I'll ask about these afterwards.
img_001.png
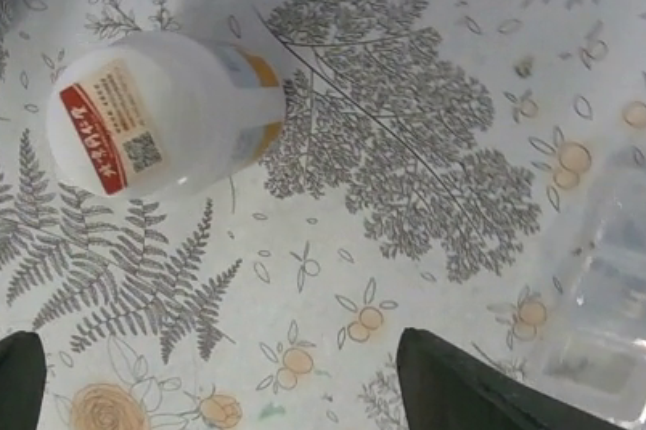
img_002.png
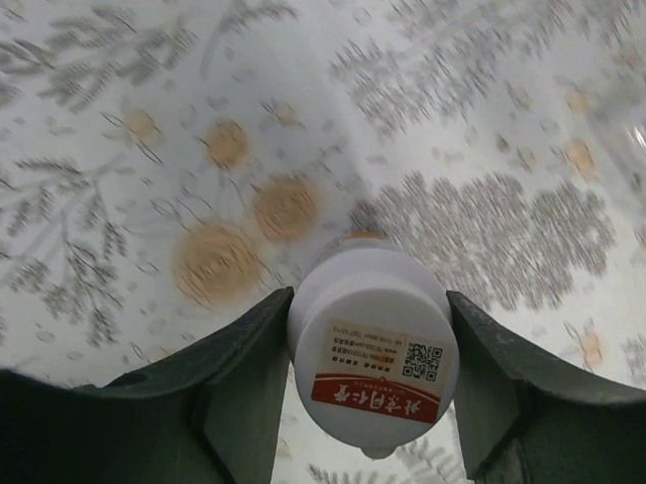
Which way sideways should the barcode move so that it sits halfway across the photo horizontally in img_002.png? left
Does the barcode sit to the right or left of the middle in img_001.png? left
